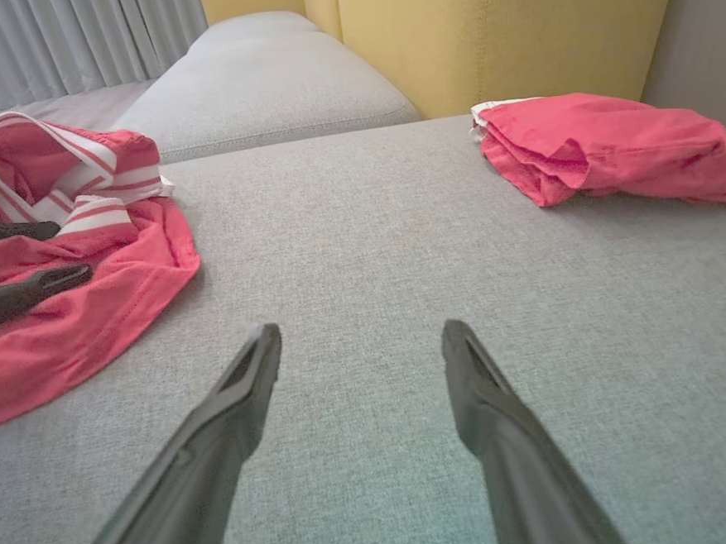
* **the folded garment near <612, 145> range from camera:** 0.24 m
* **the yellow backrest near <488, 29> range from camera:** 0.56 m
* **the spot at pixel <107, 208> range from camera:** 0.25 m
